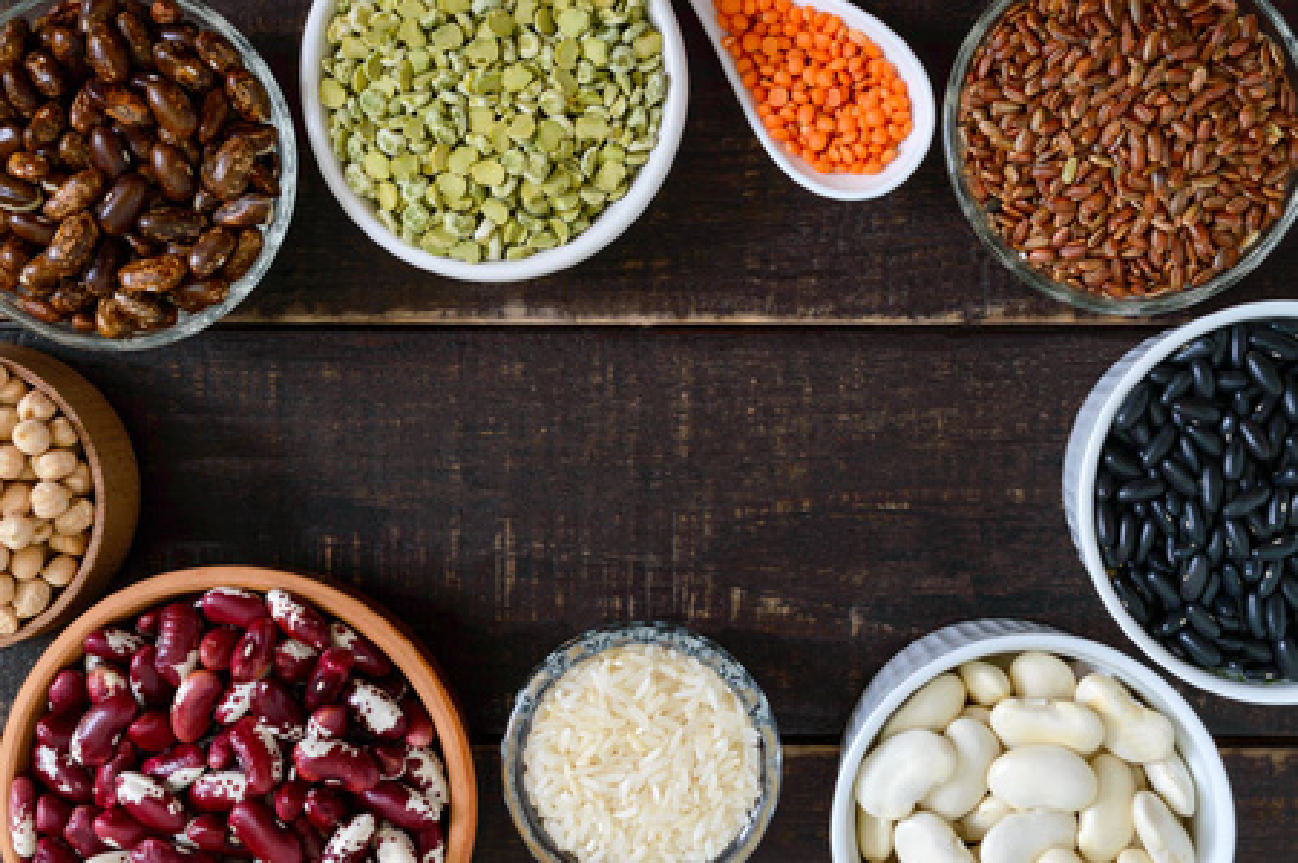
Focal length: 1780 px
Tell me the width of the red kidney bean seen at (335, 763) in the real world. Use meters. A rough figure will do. 0.01
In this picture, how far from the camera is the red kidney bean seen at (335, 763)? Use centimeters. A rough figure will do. 35
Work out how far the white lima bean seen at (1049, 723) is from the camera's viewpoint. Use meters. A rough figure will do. 0.35
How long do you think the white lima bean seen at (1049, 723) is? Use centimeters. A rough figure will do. 2
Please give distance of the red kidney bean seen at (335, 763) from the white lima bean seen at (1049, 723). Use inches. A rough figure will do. 6
